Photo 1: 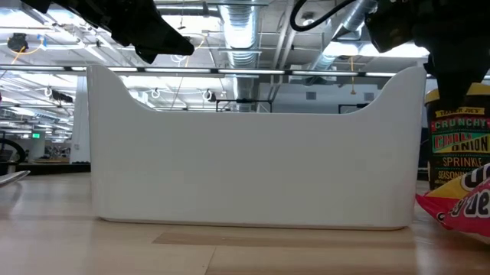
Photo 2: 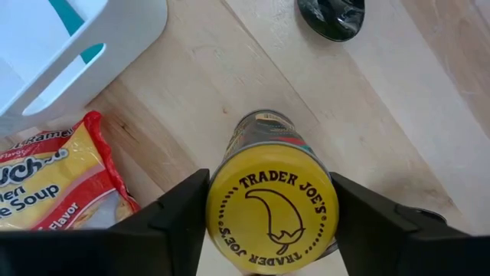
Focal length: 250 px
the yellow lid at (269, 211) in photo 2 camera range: 3.3 in
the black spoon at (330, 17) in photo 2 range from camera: 5.8 in
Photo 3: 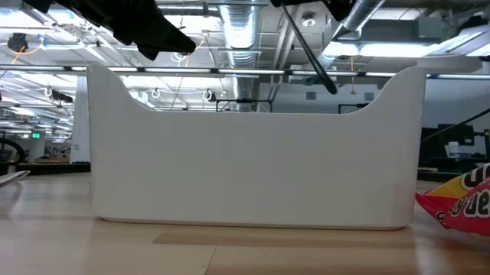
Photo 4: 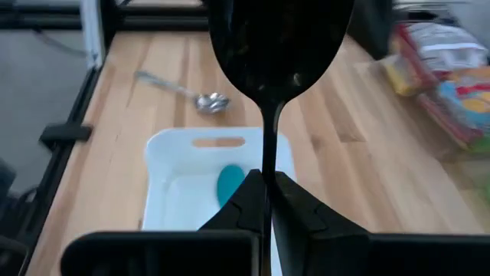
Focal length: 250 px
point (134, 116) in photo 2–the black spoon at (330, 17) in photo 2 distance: 6.0 in
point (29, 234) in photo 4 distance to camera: 9.9 in
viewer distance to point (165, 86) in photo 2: 7.3 in
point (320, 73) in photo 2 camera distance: 6.9 in
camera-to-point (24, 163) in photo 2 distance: 6.7 in
